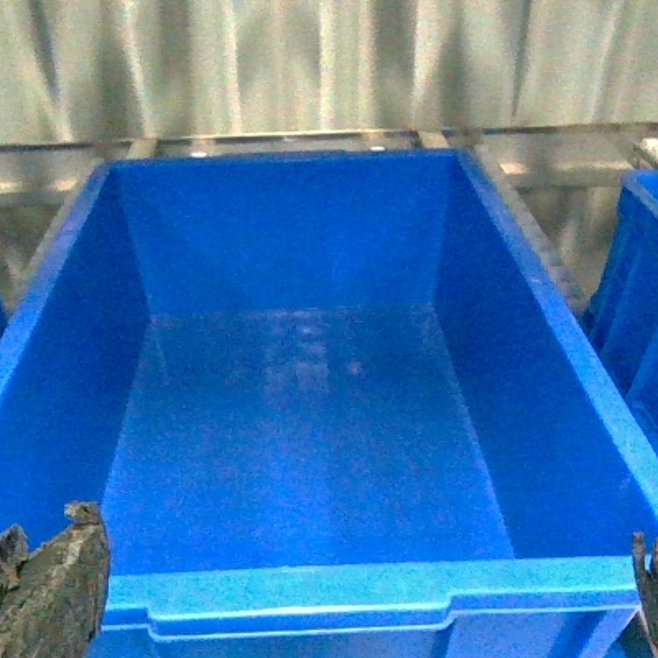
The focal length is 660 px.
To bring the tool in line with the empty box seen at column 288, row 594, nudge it left.
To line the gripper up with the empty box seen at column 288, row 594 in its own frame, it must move 12.8 centimetres down.
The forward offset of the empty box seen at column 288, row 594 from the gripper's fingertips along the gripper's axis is 11.2 centimetres.
